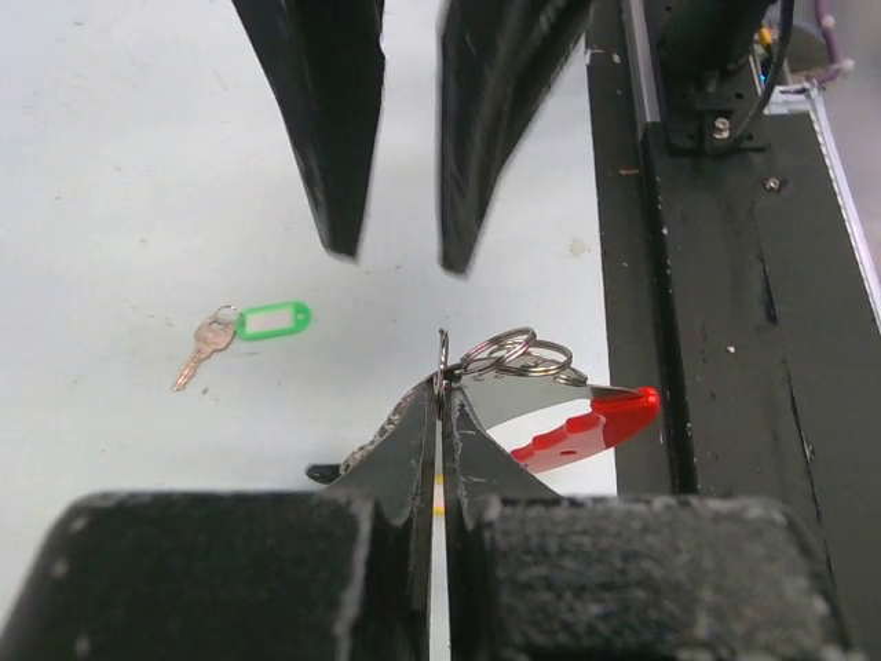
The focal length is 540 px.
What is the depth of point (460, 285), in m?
0.354
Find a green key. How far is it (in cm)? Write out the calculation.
Position in the image: (289, 317)
Endpoints: (235, 327), (310, 314)
Span in the image = √((310 - 235)² + (327 - 314)²) = 76 px
Physical span ≈ 4.9 cm
Distance = focal length × physical span / span in the image = 540 × 4.9 / 76 = 34.8 cm
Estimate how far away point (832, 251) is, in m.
0.344
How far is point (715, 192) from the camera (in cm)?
36.9
